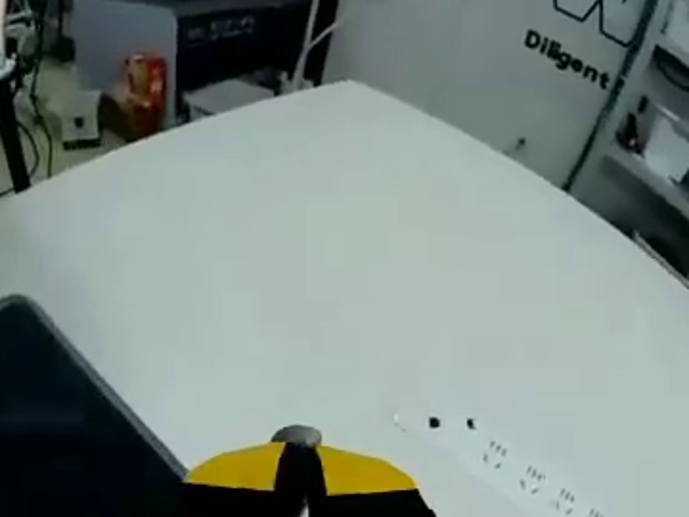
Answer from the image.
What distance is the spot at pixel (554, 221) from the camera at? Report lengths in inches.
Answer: Approx. 23.6 inches
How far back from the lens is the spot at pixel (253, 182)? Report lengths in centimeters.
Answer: Approx. 46.2 centimeters
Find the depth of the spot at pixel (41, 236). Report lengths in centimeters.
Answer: Approx. 31.9 centimeters
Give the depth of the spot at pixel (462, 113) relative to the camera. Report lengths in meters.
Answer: Approx. 2.300 meters
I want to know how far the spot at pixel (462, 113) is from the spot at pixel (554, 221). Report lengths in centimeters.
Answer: Approx. 192.6 centimeters
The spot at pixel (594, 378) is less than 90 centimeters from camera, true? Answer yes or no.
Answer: Yes
